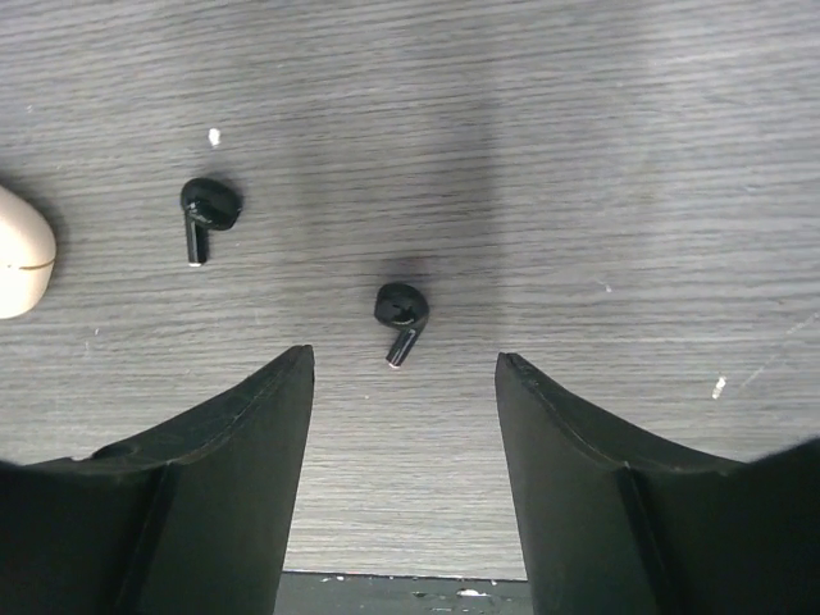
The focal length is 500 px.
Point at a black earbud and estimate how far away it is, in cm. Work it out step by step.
Location: (402, 310)
Opposite edges: (401, 283), (401, 363)
Apparent span = 363 - 283 = 80 px
Actual span ~ 2.8 cm
Depth = focal length * actual span / apparent span = 500 * 2.8 / 80 = 17.5 cm
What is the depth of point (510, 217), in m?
0.155
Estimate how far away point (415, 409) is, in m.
0.186
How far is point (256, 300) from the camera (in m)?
0.176
